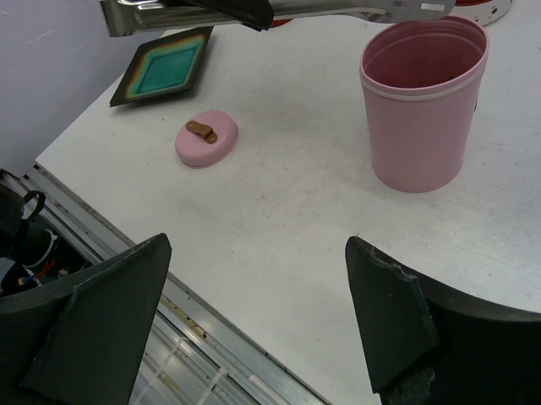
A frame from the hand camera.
1. need width of the pink lid at (201, 145)
Use millimeters. Answer in JSON.
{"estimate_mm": 104}
